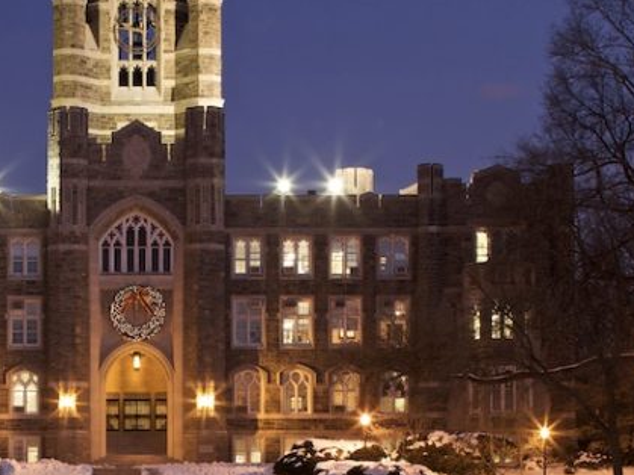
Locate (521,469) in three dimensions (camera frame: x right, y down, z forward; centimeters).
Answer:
(613, 699, 7061)

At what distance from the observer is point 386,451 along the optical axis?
72307 millimetres

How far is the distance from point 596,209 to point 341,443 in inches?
462

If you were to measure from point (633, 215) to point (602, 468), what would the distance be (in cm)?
870

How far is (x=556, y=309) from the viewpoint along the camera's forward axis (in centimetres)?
7364

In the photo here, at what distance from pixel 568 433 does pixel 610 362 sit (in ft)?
39.7

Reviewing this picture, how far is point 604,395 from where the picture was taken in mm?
67337

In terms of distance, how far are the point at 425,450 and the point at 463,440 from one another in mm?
4456

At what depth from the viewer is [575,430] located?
75.5m

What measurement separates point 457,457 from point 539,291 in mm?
9533

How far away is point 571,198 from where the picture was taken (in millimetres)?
68493

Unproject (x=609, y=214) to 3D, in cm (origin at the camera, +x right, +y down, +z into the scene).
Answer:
(908, -74, 7314)

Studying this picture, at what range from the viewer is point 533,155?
69.2 m

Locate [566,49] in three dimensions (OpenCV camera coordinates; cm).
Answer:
(726, -549, 6815)

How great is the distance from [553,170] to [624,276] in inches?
146

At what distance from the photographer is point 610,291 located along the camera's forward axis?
76667mm

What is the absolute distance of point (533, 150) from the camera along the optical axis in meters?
69.7

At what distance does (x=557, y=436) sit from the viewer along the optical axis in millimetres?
75924
